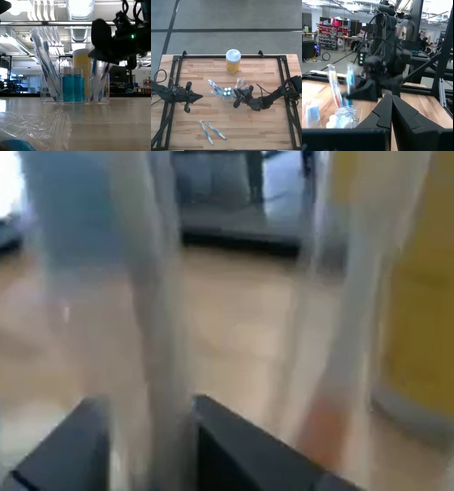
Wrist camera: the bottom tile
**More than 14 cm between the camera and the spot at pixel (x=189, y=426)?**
no

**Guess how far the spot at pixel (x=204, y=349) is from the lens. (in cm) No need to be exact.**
about 39 cm

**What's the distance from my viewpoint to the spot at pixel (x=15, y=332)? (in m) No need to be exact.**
about 0.43 m

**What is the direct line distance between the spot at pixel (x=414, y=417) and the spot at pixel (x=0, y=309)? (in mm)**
about 319 mm

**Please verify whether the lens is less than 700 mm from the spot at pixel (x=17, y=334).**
yes

